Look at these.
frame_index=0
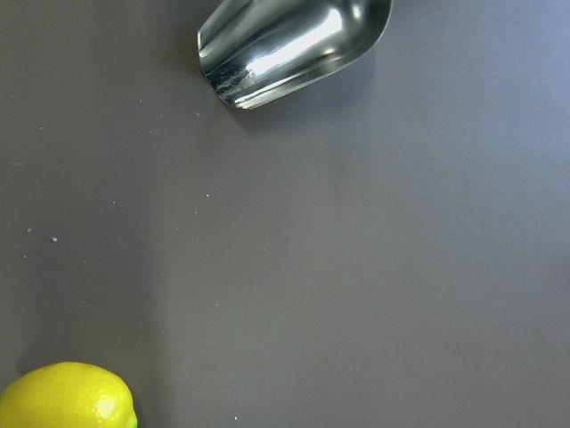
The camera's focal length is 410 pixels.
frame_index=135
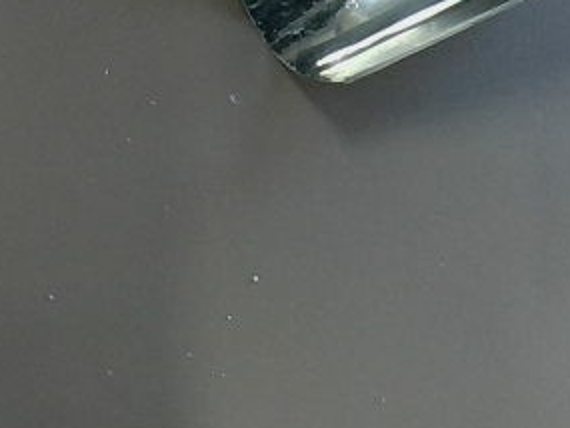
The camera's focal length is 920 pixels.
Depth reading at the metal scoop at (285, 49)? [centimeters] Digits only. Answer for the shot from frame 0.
30.0

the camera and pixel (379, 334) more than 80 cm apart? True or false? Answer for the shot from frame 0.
False

